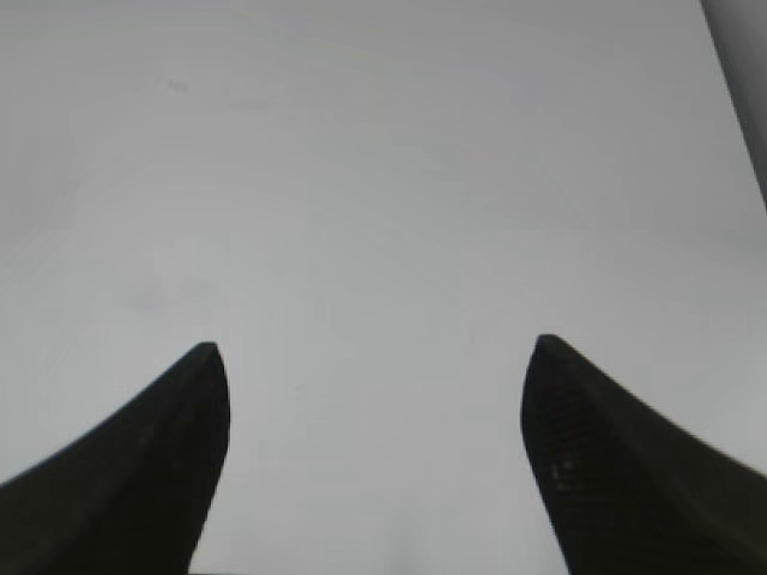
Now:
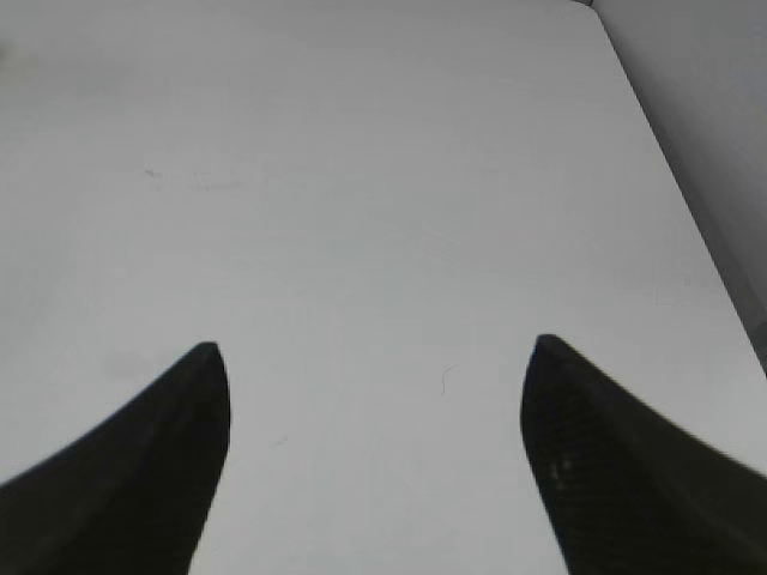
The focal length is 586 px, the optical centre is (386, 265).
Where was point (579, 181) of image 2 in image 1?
[635, 123]
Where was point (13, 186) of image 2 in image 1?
[29, 94]
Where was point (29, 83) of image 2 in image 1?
out of view
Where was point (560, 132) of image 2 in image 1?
[618, 65]
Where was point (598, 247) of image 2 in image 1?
[649, 198]
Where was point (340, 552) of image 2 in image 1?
[359, 501]
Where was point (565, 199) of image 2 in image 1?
[617, 142]
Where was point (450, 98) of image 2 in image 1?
[499, 20]
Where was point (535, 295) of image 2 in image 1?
[576, 247]
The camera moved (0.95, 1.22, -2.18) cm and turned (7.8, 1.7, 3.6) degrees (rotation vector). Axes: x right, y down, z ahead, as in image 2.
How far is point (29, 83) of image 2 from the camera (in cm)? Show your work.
In image 1: out of view, so can't triangulate
Estimated depth ≈ 49.8 cm
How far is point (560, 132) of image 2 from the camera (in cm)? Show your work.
In image 1: (618, 65)
Lens distortion: small
Corrected for the turn = (618, 65) rotated by (-7.8, -1.7, -3.6) degrees = (580, 139)
Disparity in x = 580 − 560 = 20 px
Pixels from centre = 580 − 386 = 194 px
Depth = (focal length × move right − pixels from centre × move ahead) / disparity = (586 × 0.95 − 194 × (-2.18)) / 20 = (556.7 − (-422.92)) / 20 = 979.62 / 20 = 49.0 cm
